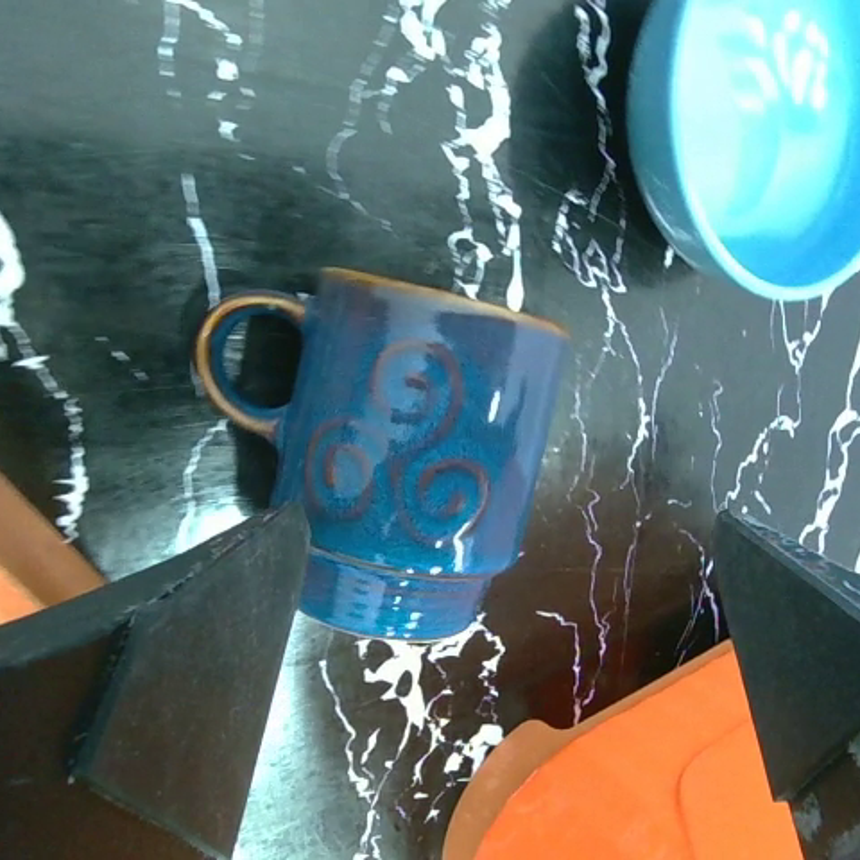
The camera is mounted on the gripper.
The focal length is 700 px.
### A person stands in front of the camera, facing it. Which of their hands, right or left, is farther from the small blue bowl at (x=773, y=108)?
right

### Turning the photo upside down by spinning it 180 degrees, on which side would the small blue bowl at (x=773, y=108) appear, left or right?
left

